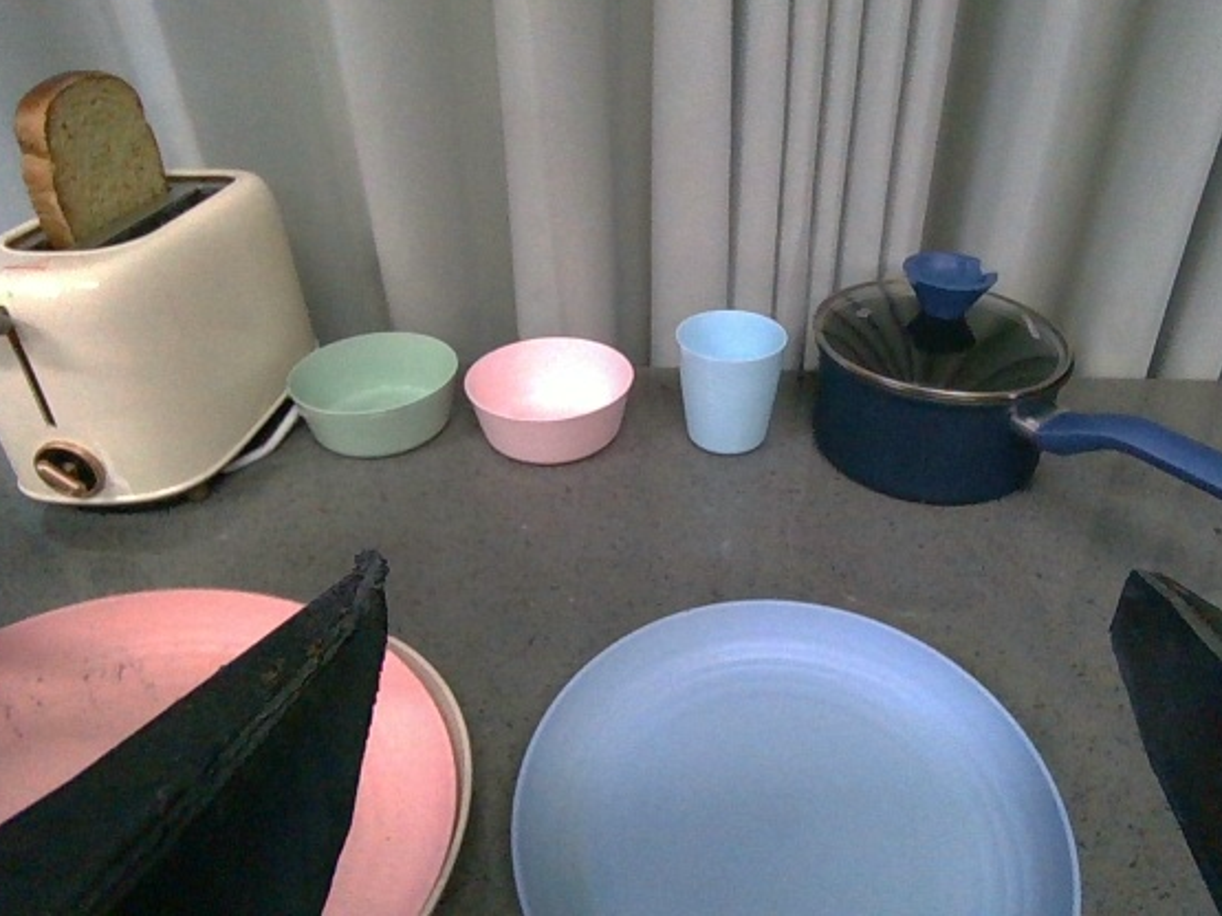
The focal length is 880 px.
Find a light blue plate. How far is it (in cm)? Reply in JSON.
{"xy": [756, 756], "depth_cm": 39.7}
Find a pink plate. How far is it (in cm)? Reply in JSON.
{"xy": [71, 679], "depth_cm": 40.5}
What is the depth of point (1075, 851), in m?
0.33
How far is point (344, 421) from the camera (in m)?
0.58
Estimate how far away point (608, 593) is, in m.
0.50
